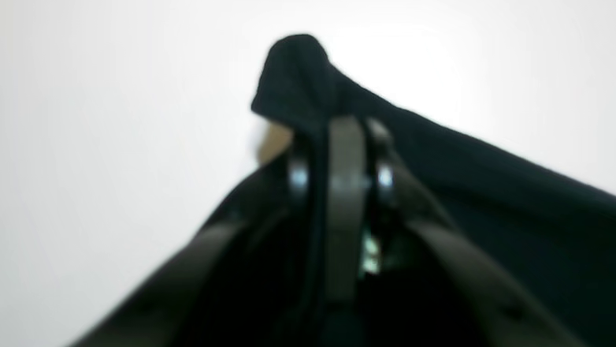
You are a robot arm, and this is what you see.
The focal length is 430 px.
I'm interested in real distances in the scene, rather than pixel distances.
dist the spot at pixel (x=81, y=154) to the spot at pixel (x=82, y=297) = 4.5 centimetres
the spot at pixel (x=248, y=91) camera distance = 14.6 centimetres
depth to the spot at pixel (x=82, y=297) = 13.4 centimetres
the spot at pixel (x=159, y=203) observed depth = 13.9 centimetres
